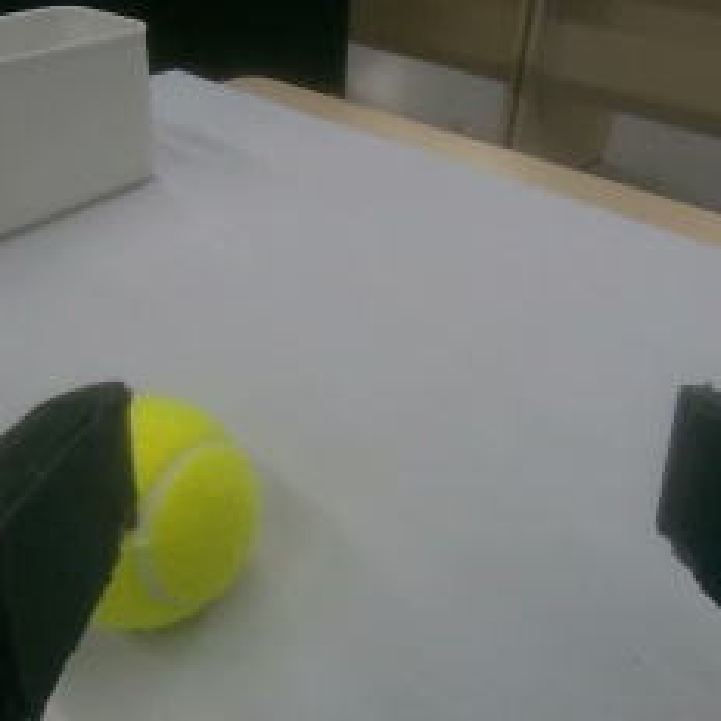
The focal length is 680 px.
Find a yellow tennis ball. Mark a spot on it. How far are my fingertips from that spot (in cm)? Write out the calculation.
Where the fingertips would meet: pixel (387, 411), depth ≈ 11.2 cm
Yellow tennis ball: pixel (188, 545), depth ≈ 17.7 cm
Ahead = object depth - fingertip depth = 17.7 - 11.2 = 6.5 cm
Right of the fingertips ≈ -4.7 cm
Down from the fingertips ≈ 3.9 cm
Straight-line distance = √(ahead² + right² + down²) = √(6.5² + (-4.7)² + 3.9²) = 8.9 cm
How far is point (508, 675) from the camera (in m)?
0.198
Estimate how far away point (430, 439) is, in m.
0.274
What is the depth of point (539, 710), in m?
0.191
